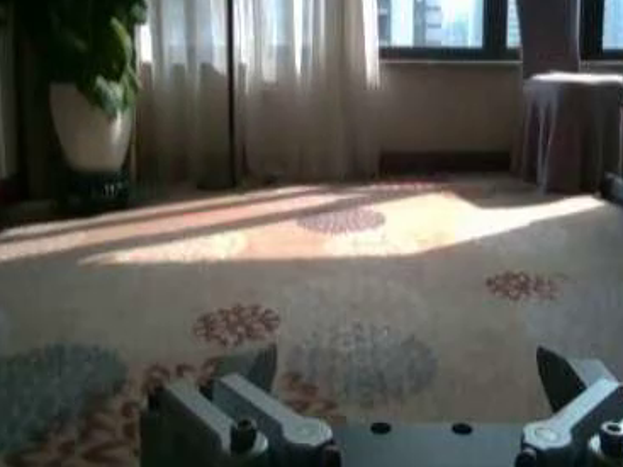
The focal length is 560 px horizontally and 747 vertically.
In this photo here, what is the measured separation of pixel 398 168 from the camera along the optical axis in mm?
3087

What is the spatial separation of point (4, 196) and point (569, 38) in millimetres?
2869

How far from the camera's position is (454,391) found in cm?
108.1

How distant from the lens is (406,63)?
300.7 cm

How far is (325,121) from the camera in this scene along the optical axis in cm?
292.5

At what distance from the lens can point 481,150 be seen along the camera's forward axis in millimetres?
3062

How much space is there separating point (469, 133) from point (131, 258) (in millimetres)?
1949

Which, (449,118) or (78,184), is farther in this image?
(449,118)

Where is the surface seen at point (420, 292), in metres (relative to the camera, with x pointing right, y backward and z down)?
(0.305, -1.530, 0.123)

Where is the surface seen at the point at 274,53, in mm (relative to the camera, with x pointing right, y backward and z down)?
(-195, -2939, -722)

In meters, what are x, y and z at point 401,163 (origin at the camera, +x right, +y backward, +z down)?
(0.513, -3.084, -0.298)

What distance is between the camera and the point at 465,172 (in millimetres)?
3068

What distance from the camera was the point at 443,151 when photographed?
3070 millimetres

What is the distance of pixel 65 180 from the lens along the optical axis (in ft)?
7.973

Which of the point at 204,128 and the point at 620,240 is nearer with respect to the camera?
the point at 620,240

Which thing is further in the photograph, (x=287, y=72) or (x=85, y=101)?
(x=287, y=72)

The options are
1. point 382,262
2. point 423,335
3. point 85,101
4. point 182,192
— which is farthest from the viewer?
point 182,192

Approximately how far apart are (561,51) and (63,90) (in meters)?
2.458

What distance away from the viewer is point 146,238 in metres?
2.078

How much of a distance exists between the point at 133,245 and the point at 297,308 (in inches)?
31.90

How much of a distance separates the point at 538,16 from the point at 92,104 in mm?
2257

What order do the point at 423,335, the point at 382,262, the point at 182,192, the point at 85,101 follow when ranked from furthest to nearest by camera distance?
the point at 182,192 → the point at 85,101 → the point at 382,262 → the point at 423,335

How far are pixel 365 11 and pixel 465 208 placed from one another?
106.1 centimetres
